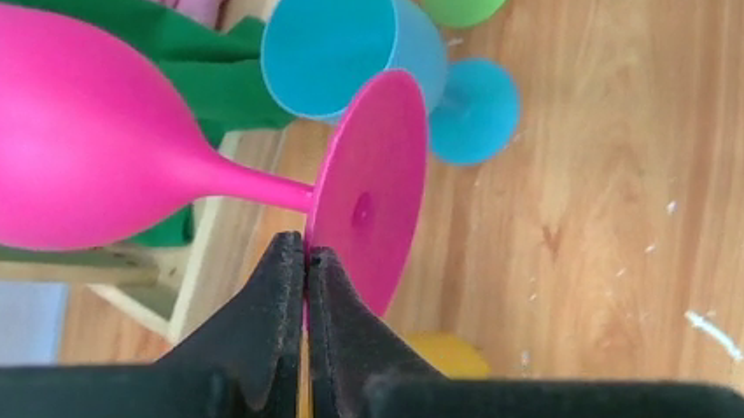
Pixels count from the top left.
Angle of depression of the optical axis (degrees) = 57
